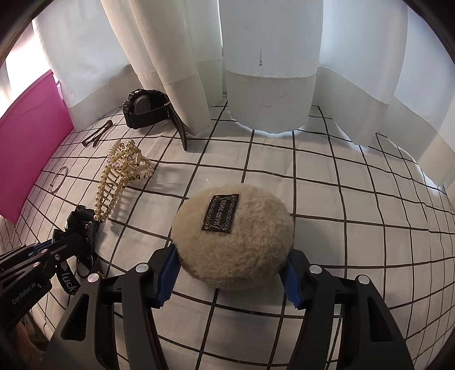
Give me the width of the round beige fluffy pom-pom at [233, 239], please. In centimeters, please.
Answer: 6.5 centimeters.
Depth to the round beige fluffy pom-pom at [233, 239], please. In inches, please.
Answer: 3.2 inches.
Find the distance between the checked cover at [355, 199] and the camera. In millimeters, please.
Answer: 131 millimeters.
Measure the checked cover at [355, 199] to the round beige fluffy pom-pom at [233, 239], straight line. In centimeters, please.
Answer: 12.6 centimeters.
